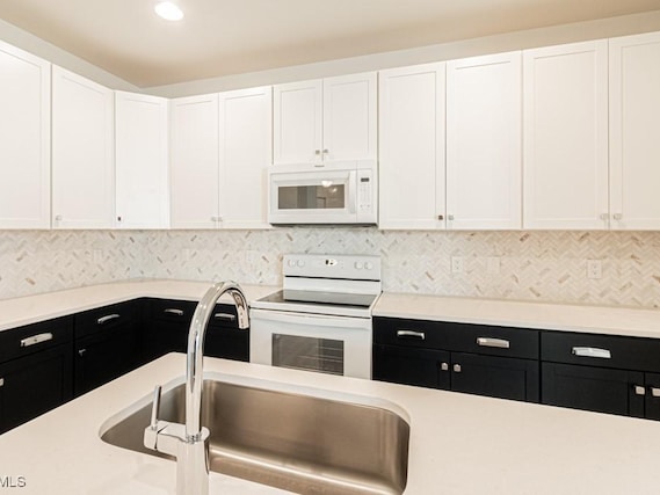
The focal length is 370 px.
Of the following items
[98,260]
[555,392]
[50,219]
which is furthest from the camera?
[98,260]

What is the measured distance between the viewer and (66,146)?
7.51ft

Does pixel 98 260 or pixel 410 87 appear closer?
pixel 410 87

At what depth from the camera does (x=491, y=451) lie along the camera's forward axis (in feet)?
2.55

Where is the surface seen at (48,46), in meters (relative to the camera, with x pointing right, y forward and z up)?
(-1.91, 2.45, 1.36)

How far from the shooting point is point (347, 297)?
8.26 ft

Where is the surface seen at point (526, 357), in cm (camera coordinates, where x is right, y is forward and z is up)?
(97, 189, -55)

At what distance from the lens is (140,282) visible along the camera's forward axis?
10.1 ft

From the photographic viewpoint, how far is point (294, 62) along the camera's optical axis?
2788mm

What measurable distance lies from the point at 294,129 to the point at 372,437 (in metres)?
2.04

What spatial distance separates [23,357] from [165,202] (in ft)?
4.54

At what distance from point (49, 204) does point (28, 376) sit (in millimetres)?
985

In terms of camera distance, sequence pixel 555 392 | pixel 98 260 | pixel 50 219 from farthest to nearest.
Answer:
pixel 98 260
pixel 50 219
pixel 555 392

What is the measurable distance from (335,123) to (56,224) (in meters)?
1.85

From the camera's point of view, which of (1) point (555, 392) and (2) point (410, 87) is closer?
(1) point (555, 392)

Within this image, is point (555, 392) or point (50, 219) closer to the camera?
point (555, 392)

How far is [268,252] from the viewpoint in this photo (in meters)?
2.96

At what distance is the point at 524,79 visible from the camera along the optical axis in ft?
6.97

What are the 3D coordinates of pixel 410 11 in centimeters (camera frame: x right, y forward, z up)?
(45, 214, 135)

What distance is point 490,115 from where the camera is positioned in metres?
2.18

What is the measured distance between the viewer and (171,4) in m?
2.00

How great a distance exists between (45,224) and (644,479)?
9.01 feet

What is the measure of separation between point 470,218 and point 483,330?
666 mm
